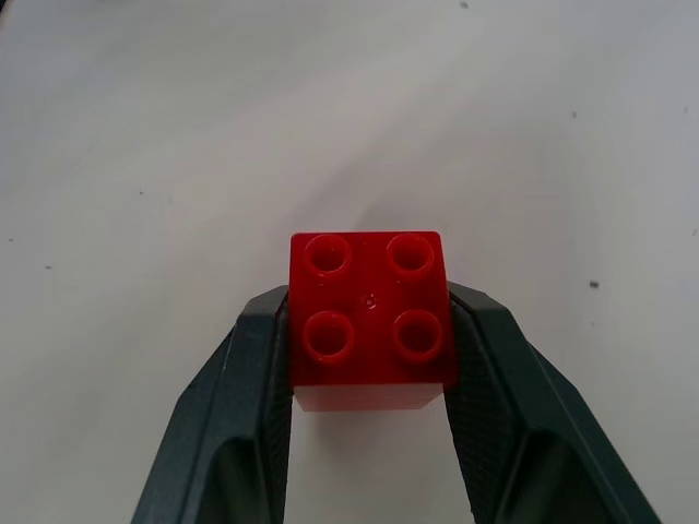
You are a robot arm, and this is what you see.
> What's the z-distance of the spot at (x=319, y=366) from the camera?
7.8 centimetres
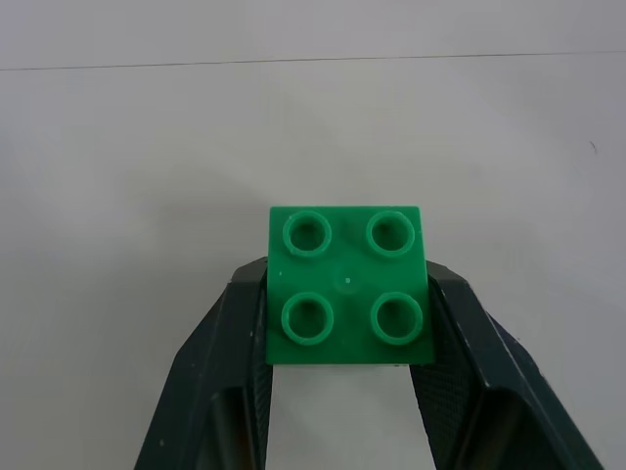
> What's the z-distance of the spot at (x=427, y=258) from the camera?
11.0 centimetres
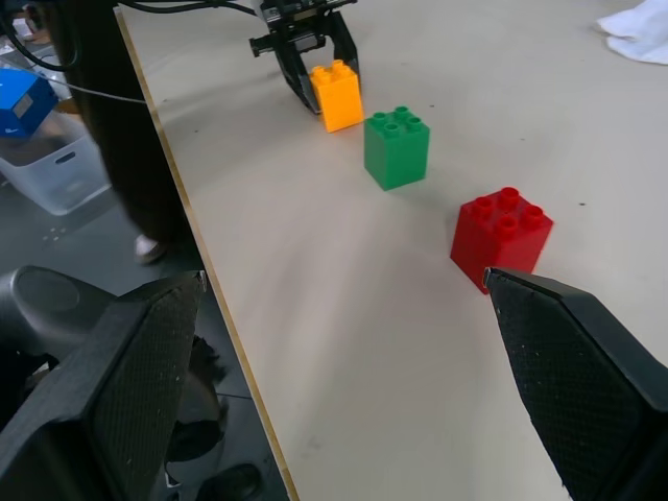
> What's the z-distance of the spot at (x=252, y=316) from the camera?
21.1 centimetres
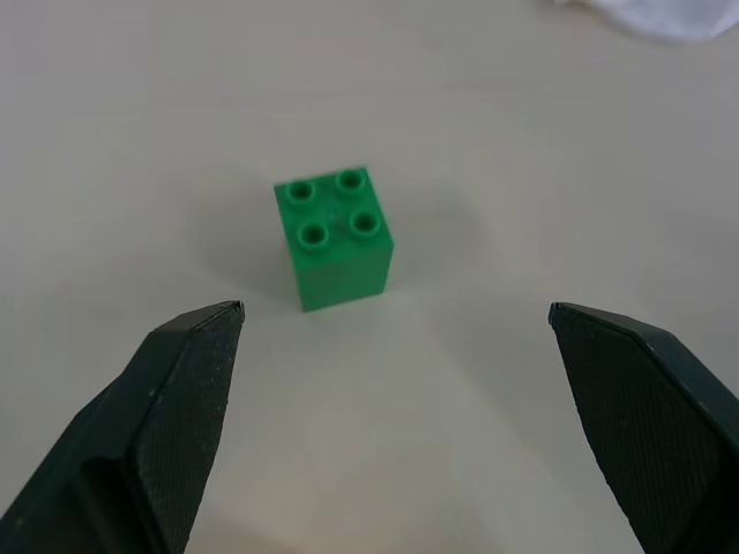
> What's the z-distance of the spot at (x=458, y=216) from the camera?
19.2 centimetres
